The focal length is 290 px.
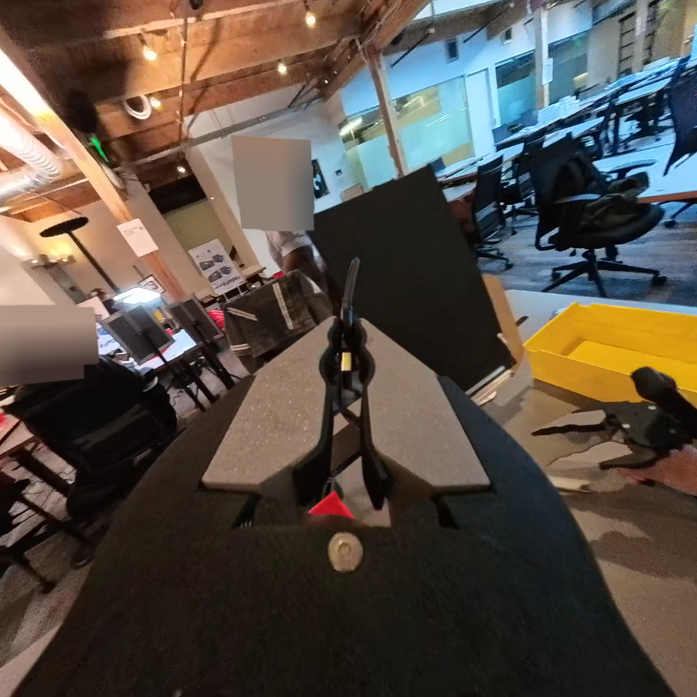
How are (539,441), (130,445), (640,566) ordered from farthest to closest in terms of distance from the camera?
1. (130,445)
2. (539,441)
3. (640,566)

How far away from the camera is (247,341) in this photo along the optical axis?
1652 mm

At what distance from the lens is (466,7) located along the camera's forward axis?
4.78 meters

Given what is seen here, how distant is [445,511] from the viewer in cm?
6.0

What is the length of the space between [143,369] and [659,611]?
8.240 feet

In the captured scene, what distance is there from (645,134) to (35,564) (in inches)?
357.34

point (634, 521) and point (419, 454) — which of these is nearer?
point (419, 454)

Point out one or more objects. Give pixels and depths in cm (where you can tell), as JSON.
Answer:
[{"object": "black usb-c cable", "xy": [350, 281]}, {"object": "yellow bin", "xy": [618, 350], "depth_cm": 68.6}]

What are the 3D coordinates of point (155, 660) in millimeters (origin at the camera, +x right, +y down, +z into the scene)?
(-26, 42, 39)

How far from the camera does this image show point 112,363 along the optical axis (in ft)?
5.44

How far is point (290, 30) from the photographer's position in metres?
4.31

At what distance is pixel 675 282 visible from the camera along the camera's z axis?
187.5cm

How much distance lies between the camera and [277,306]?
64.55 inches

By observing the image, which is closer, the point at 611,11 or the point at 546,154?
the point at 546,154

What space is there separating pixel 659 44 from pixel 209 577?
328.32 inches

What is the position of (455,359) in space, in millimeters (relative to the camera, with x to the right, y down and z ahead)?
(222, 22, 607)

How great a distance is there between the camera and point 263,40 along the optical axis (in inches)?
165.14

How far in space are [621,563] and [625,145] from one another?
7250mm
